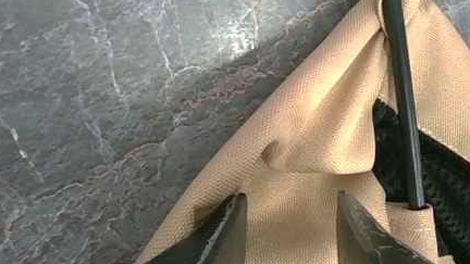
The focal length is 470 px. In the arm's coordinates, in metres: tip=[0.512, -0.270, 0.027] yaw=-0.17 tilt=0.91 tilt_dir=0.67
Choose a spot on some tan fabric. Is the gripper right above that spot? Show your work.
Tan fabric: pixel (296, 158)
Where the gripper would land: (278, 199)
Offset right in the image ≈ 0.004 m
Offset up in the image ≈ 0.014 m
Image right, in the arm's axes = (cos(yaw), sin(yaw)) = (cos(-0.17), sin(-0.17)) = (0.986, -0.169)
Image up, in the arm's axes = (-sin(yaw), cos(yaw)) = (0.169, 0.986)
Move = offset right × image right + offset up × image up = 0.004 × (0.986, -0.169) + 0.014 × (0.169, 0.986) = (0.006, 0.013) m
Target = tip + move = (0.512, -0.270) + (0.006, 0.013) = (0.518, -0.257) m
Length of the move = √(0.006² + 0.013²) = 0.014 m
Lined up (within 0.02 m)? 0.014 < 0.02, so yes
